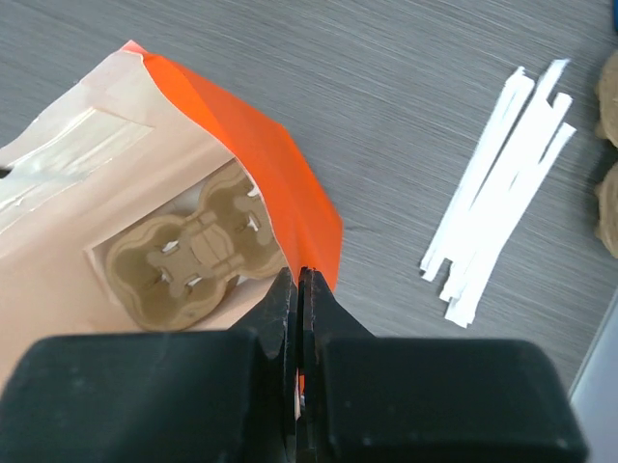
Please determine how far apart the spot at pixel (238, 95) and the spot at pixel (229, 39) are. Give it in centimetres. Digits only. 6.1
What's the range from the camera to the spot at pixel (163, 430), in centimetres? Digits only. 3.0
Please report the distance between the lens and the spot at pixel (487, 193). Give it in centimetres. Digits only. 40.1
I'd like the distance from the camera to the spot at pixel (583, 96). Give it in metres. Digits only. 0.402
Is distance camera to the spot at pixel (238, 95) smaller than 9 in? No
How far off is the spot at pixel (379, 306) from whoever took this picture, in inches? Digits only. 16.2
